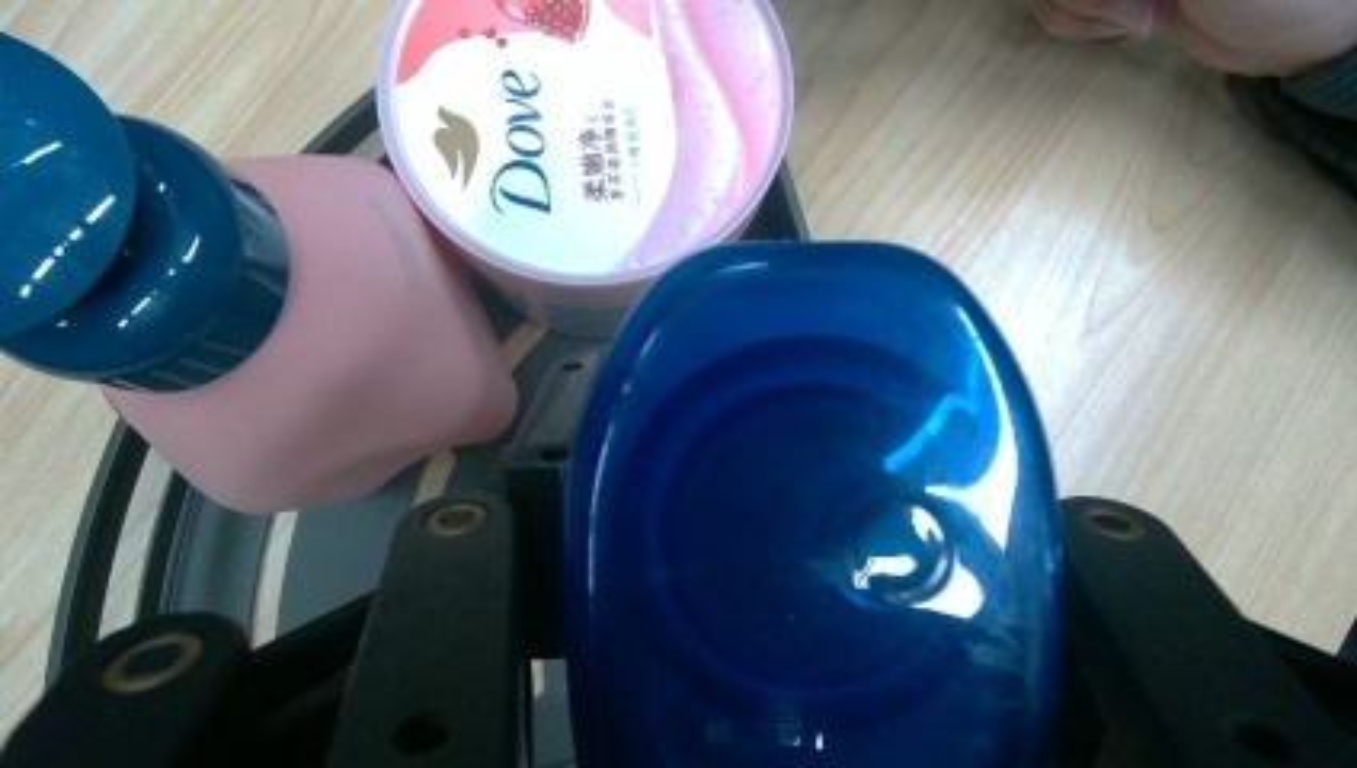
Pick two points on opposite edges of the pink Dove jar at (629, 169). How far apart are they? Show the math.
Physical span: about 8.6 cm
Opposite edges: (395, 169), (776, 169)
Span in the image = 776 - 395 = 381 px
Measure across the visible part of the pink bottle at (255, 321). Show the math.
Physical span: about 6.8 cm
Opposite edges: (220, 500), (288, 158)
Span in the image = sqrt((288 - 220)^2 + (500 - 158)^2) = 349 px
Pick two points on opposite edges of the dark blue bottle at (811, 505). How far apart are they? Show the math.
Physical span: about 4.8 cm
Opposite edges: (568, 505), (1054, 505)
Span in the image = 1054 - 568 = 486 px
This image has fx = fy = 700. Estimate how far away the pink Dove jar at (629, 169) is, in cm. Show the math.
Distance = focal length * physical span / span in the image = 700 * 8.6 / 381 = 15.8 cm
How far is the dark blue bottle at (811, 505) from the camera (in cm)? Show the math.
Distance = focal length * physical span / span in the image = 700 * 4.8 / 486 = 6.9 cm
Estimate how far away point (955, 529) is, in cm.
6.7
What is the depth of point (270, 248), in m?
0.106
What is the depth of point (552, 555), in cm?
8.0
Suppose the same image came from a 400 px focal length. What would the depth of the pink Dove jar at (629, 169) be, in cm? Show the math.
Distance = focal length * physical span / span in the image = 400 * 8.6 / 381 = 9.0 cm
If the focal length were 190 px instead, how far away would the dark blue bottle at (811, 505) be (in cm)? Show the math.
Distance = focal length * physical span / span in the image = 190 * 4.8 / 486 = 1.9 cm
